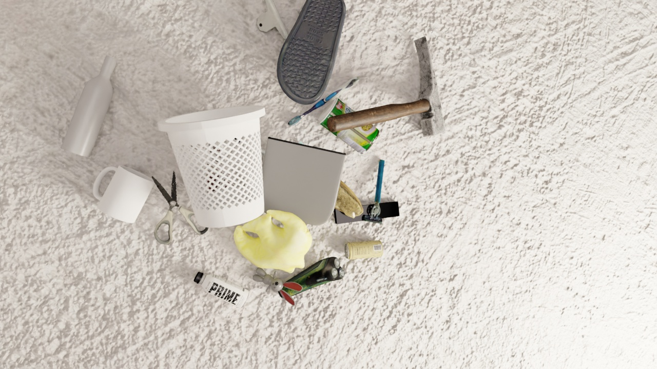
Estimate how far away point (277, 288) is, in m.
0.987
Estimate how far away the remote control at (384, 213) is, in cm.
106.1
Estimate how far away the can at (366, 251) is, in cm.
105.2
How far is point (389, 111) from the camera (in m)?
0.968
